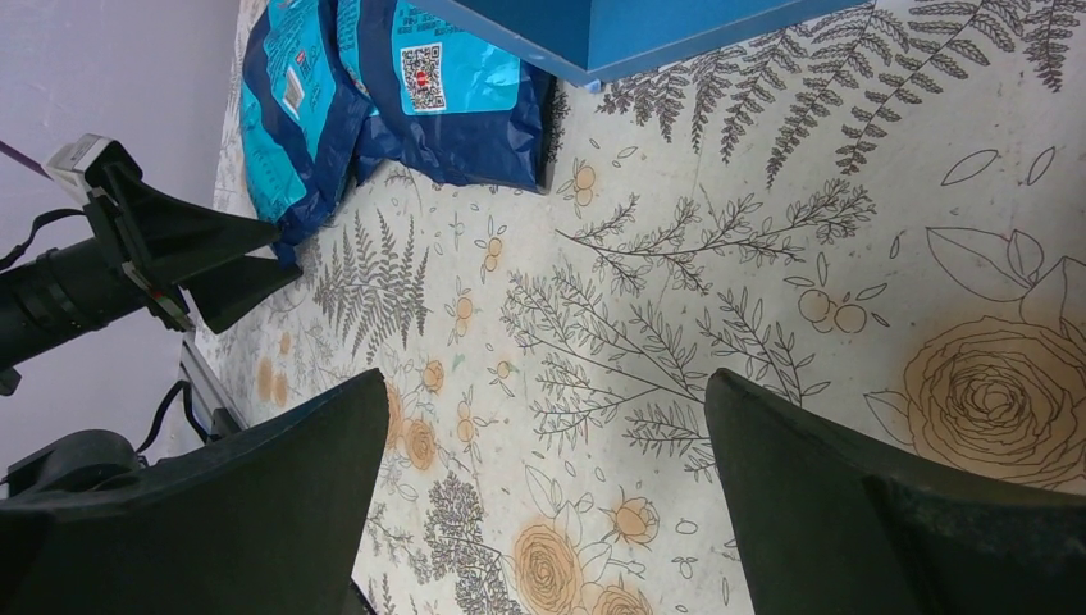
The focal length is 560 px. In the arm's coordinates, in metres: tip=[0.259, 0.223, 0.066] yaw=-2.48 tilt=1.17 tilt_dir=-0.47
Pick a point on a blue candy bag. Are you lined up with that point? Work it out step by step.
Blue candy bag: pixel (304, 112)
Spot straight below the gripper: (674, 379)
Error right in the picture ≈ -0.235 m
Error up in the picture ≈ 0.167 m
Picture right, in the arm's axes = (cos(yaw), sin(yaw)) = (cos(-2.48), sin(-2.48)) = (-0.789, -0.614)
Picture up, in the arm's axes = (-sin(yaw), cos(yaw)) = (0.614, -0.789)
Move = error right * picture right + error up * picture up = -0.235 * (-0.789, -0.614) + 0.167 * (0.614, -0.789) = (0.288, 0.013) m
Goal = tip + move = (0.259, 0.223) + (0.288, 0.013) = (0.547, 0.236) m
Distance to move = sqrt(0.288^2 + 0.013^2) = 0.288 m
Lined up (within 0.02 m)? 0.288 >= 0.02, so no
